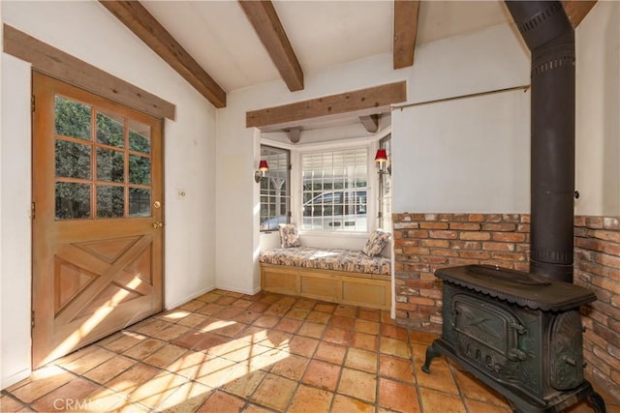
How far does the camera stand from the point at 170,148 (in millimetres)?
2689

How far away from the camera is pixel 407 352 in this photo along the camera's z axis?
190cm

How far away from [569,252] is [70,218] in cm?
357

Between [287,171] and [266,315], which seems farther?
[287,171]

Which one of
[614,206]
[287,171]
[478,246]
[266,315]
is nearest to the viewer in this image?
[614,206]

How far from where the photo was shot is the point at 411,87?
2.34 metres

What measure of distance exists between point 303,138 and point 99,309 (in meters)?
3.36

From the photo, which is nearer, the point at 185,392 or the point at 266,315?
the point at 185,392

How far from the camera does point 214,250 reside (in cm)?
333

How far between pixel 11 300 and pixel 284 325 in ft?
6.50

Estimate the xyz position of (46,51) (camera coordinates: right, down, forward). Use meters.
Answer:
(-1.95, -1.15, 1.72)

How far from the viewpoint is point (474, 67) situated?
2146 millimetres

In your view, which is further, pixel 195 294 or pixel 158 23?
pixel 195 294

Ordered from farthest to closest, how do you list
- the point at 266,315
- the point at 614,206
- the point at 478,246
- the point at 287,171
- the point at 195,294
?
1. the point at 287,171
2. the point at 195,294
3. the point at 266,315
4. the point at 478,246
5. the point at 614,206

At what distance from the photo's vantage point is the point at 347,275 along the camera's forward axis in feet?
9.07

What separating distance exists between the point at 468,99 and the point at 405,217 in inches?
48.0

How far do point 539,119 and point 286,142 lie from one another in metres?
3.17

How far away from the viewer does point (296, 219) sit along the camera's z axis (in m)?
4.09

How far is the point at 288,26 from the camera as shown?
2227mm

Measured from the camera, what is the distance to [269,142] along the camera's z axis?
12.5ft

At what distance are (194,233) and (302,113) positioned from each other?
2.04 metres

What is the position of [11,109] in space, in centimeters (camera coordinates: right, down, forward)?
(-198, -64, 154)

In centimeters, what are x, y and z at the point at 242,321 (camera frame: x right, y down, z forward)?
(-69, 119, 240)
